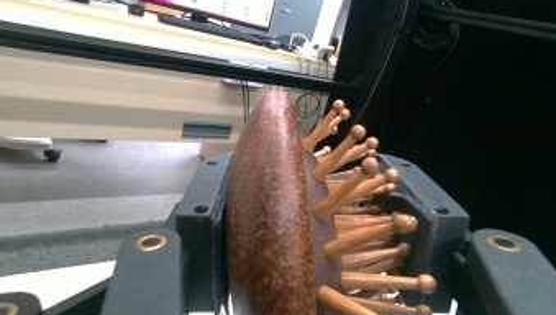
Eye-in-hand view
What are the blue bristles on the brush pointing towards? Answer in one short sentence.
The bristles are not blue but light wood-coloured, and they point to the right.
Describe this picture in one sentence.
A brown hairbrush with wooden, ball-tipped bristles is held between the dark jaws of a gripper, with a desk and a grey floor in the background.
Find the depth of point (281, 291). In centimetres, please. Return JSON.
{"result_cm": 6.5}
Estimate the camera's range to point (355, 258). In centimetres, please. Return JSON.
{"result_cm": 8.9}
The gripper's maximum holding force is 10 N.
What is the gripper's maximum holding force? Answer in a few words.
10 N
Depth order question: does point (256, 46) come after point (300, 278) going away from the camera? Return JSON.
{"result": true}
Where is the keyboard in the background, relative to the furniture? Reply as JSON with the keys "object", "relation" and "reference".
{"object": "keyboard", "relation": "on", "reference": "desk"}
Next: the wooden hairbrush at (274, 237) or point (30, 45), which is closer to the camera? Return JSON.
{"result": "wooden hairbrush at (274, 237)"}
